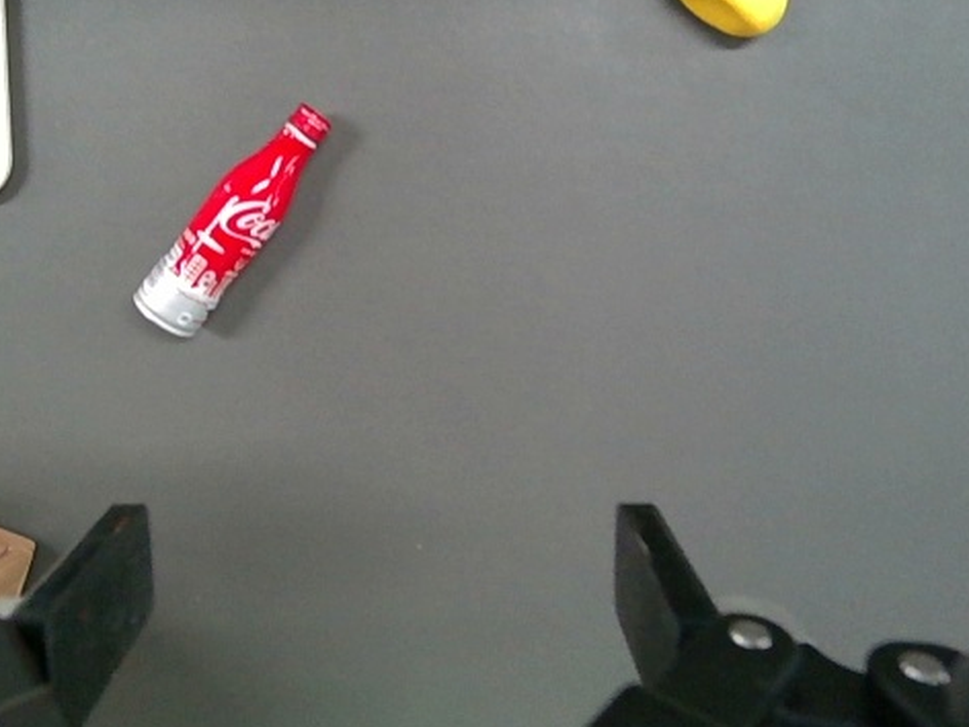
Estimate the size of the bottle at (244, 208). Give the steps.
True size ≈ 19.0 cm
Edges: (157, 323), (318, 113)
Size in the image = √((318 - 157)² + (323 - 113)²) = 265 px
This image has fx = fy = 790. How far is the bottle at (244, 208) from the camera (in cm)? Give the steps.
Depth = focal length × true size / size in the image = 790 × 19.0 / 265 = 56.6 cm
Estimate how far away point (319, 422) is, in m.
0.61
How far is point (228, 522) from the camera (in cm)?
62.0
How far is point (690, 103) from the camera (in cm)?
59.6
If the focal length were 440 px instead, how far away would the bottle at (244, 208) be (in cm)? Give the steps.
Depth = focal length × true size / size in the image = 440 × 19.0 / 265 = 31.5 cm
